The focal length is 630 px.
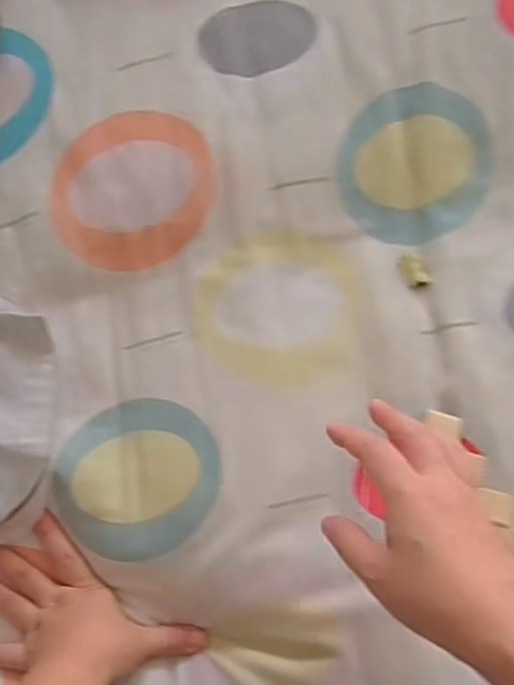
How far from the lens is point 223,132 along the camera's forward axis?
20.05 inches

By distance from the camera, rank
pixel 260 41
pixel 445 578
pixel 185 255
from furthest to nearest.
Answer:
pixel 260 41 → pixel 185 255 → pixel 445 578

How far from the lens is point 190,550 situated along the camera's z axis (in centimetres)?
42.9

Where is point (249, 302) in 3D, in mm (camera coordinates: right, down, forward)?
(-11, -25, 488)

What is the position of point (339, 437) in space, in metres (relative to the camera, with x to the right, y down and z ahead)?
(0.044, 0.058, 0.376)

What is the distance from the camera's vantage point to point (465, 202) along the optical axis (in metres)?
0.543

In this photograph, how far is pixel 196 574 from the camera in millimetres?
425

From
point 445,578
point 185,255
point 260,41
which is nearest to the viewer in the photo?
point 445,578

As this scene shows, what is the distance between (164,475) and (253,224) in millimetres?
200

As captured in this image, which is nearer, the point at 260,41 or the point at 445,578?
the point at 445,578

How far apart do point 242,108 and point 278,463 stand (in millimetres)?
272

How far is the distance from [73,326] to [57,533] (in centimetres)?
15.7

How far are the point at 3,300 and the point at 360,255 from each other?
0.273m

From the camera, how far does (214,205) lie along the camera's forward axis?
1.628 feet

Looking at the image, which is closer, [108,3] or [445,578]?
[445,578]

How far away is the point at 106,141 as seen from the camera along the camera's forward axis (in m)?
0.488

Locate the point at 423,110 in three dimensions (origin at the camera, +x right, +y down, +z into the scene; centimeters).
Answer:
(11.8, -17.0, 55.2)

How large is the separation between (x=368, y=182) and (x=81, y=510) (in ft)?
1.092

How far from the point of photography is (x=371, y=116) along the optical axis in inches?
21.20

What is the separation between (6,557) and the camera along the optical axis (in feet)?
1.370

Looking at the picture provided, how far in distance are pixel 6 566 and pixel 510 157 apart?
49.3 cm

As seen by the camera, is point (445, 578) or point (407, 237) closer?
point (445, 578)

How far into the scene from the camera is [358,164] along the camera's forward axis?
53.4cm
